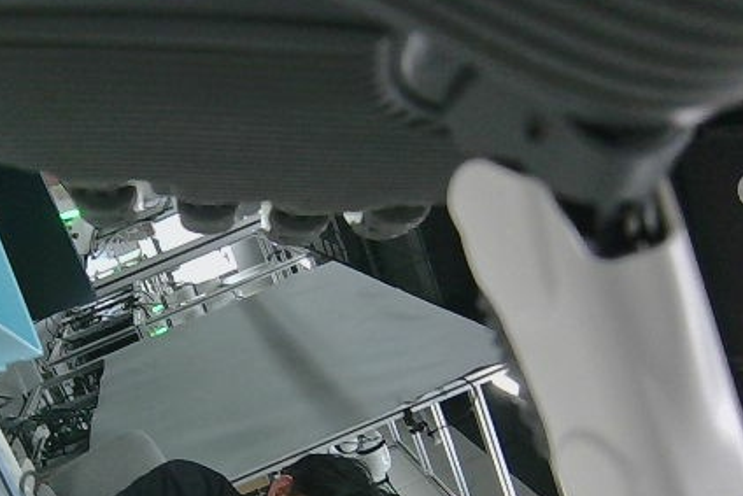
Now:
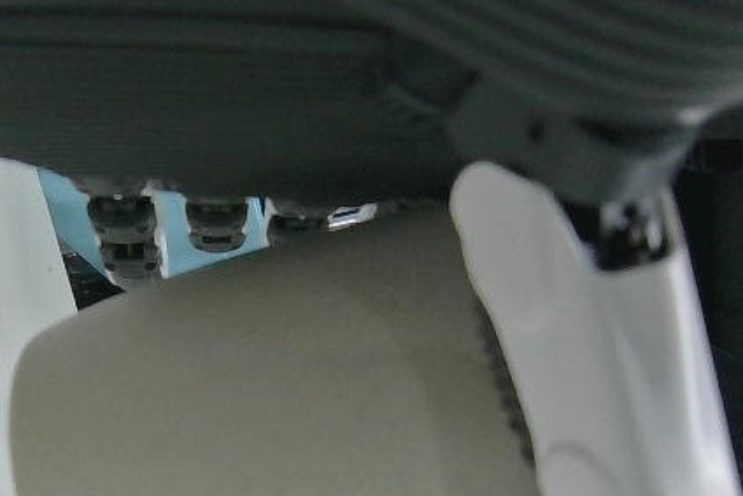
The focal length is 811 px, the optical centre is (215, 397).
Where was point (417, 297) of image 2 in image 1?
out of view
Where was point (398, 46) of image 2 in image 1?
on the gripper
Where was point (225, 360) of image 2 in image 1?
out of view
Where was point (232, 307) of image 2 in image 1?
out of view
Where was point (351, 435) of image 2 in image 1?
out of view
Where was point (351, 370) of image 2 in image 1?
out of view
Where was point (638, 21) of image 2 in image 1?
on the gripper
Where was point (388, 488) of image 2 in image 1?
out of view
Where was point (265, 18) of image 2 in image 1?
on the gripper
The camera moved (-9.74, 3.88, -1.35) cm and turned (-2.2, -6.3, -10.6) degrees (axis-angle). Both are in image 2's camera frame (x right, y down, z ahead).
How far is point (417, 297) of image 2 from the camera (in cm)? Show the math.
Match in image 1: out of view, so can't triangulate
Depth by eye ≈ 10.5 cm
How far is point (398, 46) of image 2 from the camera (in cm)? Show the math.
Match in image 1: it moves with the camera, so can't triangulate
Depth by eye ≈ 7.2 cm
